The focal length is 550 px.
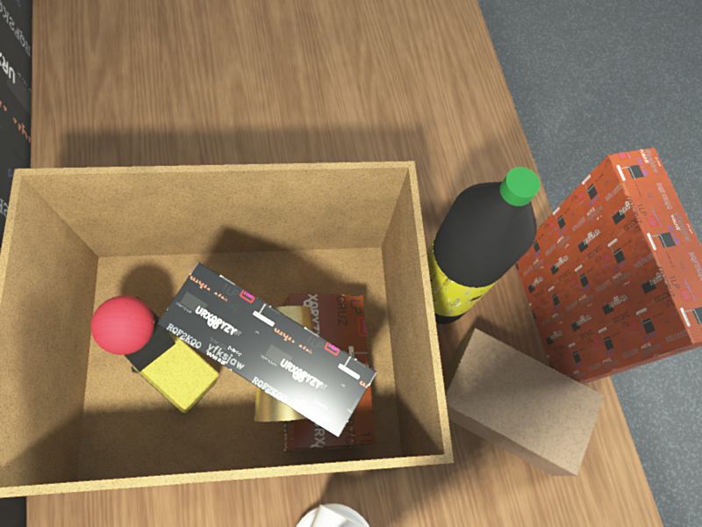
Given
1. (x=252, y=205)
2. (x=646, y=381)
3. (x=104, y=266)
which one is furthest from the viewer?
(x=646, y=381)

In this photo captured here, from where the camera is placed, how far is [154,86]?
84.6 cm

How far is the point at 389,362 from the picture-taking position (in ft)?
2.35

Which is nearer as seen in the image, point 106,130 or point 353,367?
point 353,367

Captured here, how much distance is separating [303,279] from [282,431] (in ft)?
0.66

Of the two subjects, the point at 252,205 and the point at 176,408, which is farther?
the point at 176,408

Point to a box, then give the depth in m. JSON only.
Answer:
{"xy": [520, 404], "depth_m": 0.646}

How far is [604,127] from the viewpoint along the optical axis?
176.2 cm

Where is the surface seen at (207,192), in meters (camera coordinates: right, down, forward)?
(-0.156, -0.077, 0.593)

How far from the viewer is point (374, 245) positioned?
2.516 feet

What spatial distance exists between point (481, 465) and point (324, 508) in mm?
236

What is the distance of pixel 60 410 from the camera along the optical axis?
0.60 meters

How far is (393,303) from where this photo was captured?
693 millimetres

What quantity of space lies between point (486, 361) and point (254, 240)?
0.33 m

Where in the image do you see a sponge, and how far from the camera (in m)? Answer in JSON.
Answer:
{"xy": [181, 376], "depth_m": 0.643}

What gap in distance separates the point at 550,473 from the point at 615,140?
1391 mm

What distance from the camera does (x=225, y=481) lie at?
65.2cm

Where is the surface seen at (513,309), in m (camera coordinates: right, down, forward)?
(0.227, 0.064, 0.761)

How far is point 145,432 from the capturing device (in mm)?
662
